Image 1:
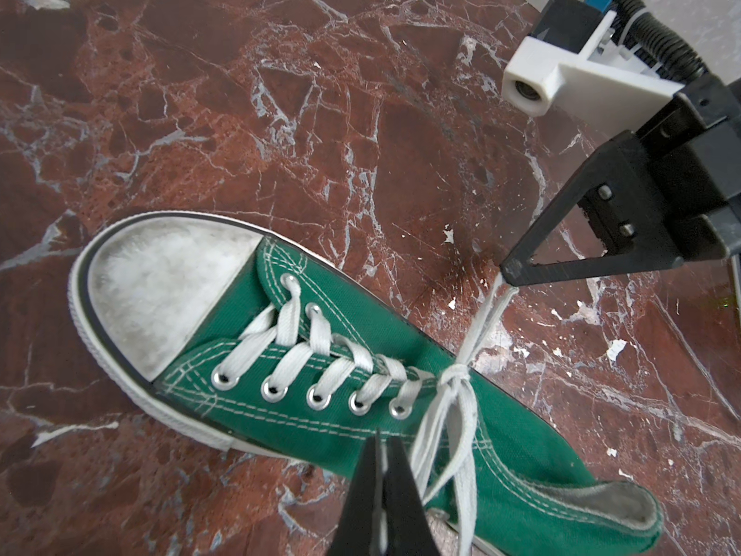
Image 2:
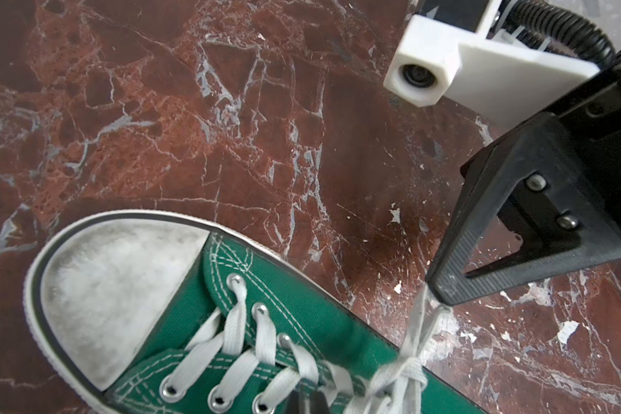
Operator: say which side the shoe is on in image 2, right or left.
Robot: left
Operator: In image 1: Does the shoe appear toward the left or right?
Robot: left
